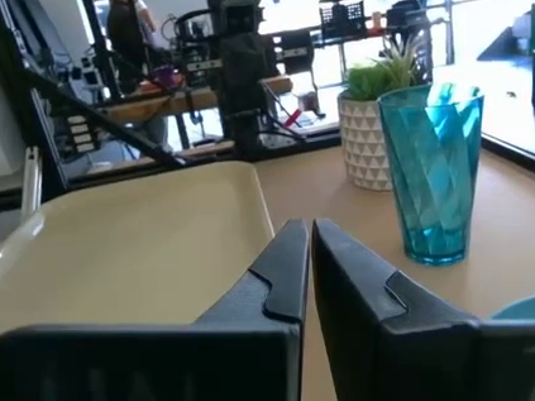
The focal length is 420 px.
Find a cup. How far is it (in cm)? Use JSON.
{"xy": [429, 114], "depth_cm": 31.8}
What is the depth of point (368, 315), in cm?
6.5
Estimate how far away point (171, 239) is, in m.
0.513
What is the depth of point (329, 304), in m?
0.087
